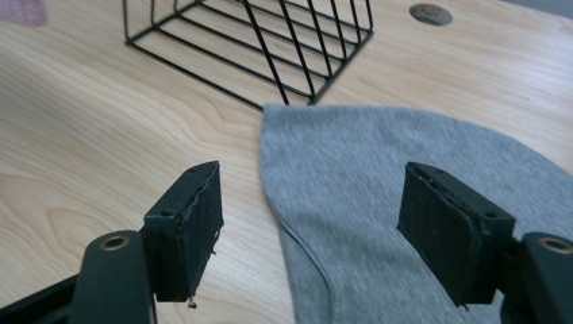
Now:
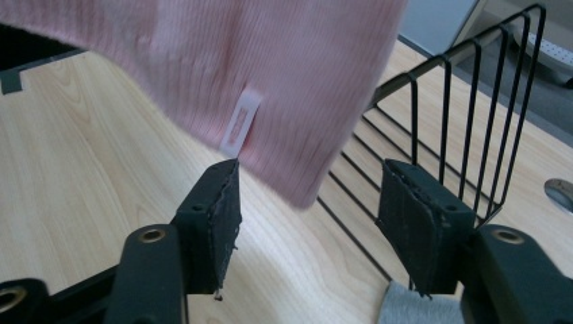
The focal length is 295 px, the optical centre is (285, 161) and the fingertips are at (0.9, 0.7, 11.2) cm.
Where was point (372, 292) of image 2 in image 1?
[253, 130]
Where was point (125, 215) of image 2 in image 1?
out of view
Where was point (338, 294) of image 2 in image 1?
[215, 143]
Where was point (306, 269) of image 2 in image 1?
[173, 131]
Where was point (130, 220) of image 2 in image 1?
out of view
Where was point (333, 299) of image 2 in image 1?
[209, 148]
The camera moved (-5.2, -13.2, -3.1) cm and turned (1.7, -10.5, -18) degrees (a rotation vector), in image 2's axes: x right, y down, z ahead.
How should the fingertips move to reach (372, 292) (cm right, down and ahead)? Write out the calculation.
Match in image 1: (253, 130)
Lens distortion: small
With the camera's turn undone = (253, 130) rotated by (-1.7, 10.5, 18) degrees = (316, 139)
Shift in y = 139 - 292 = -153 px
Pixels from centre = 139 - 161 = -22 px
Depth = (focal length · move down - pixels from centre · move ahead) / shift = (295 · (-13.2) - (-22) · (-3.1)) / (-153) = (-3894 - 68.2) / (-153) = -3962.2 / (-153) = 25.9 cm
Right of the camera = (x - centre x) · depth / focal length = (372 - 285) · 25.9 / 295 = 7.6 cm
Down from the camera = (y - centre y) · depth / focal length = (292 - 161) · 25.9 / 295 = 11.5 cm
From the fingertips = (right, down, depth) - fingertips = (7.6, 11.5, 25.9) - (0.9, 0.7, 11.2) = (6.7, 10.8, 14.7) cm
Is that point where the fingertips would close? no
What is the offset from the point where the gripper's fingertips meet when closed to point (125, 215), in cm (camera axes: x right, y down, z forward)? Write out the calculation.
Match in image 1: out of view, so can't triangulate
Estimated depth ≈ 28.2 cm
Right of the camera ≈ -15.5 cm
Down from the camera ≈ 5.2 cm
From the fingertips = (right, down, depth) - fingertips = (-15.5, 5.2, 28.2) - (0.9, 0.7, 11.2) = (-16.4, 4.5, 17.0) cm
Is that point where the fingertips would close? no
